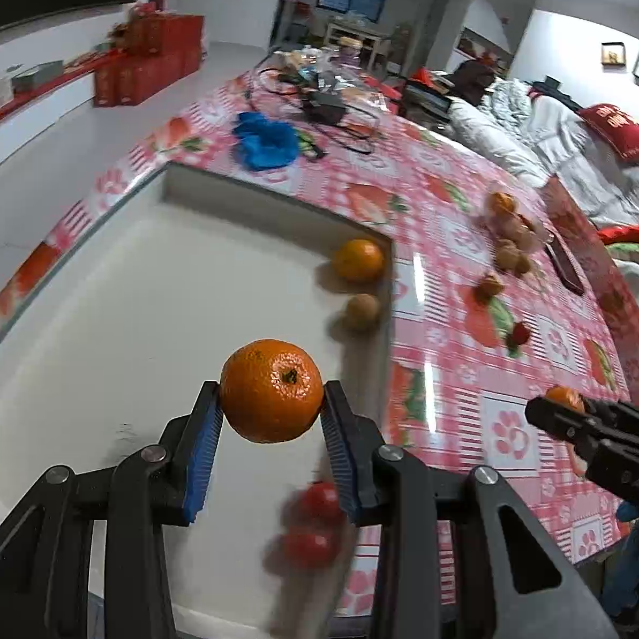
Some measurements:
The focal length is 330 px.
Does the large orange seen at (271, 386) stay within the width that fits between gripper fingers opened to 0.019 meters? -> No
To place the white tray seen at (202, 265) at the horizontal centre of the image, should we move it left or right? -> right
The cherry tomato seen at (306, 548) is the target. Does the white tray seen at (202, 265) need to go farther from the camera or closer to it to reach it? Answer with one word. -> closer
the move from the large orange seen at (271, 386) to the white tray seen at (202, 265) in camera left/right, up/down, forward/back? Answer in m. Use signs: + is right and down and forward. -> (-0.050, -0.056, 0.136)
Which way must the cherry tomato seen at (306, 548) move to reach the white tray seen at (202, 265), left or right? -> left
In the photo, compared with the white tray seen at (202, 265), is the cherry tomato seen at (306, 548) down or up? -> down
